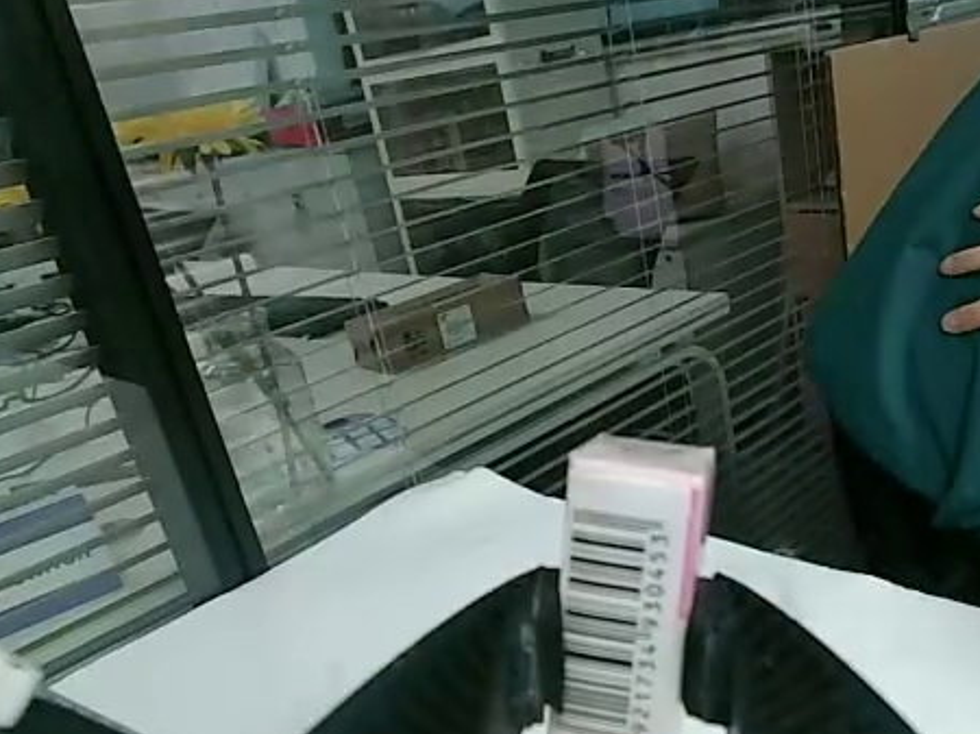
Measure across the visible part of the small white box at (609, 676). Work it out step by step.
Real span ~ 1.6 cm
Edge pixels: (564, 670), (680, 686)
Apparent span = sqrt((680 - 564)**2 + (686 - 670)**2) = 117 px
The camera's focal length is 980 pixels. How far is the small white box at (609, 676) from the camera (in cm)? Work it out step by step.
Depth = focal length * real span / apparent span = 980 * 1.6 / 117 = 13.4 cm
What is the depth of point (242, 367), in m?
0.72
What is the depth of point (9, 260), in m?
0.61
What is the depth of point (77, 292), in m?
0.64
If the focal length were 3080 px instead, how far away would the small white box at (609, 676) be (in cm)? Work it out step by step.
Depth = focal length * real span / apparent span = 3080 * 1.6 / 117 = 42.1 cm
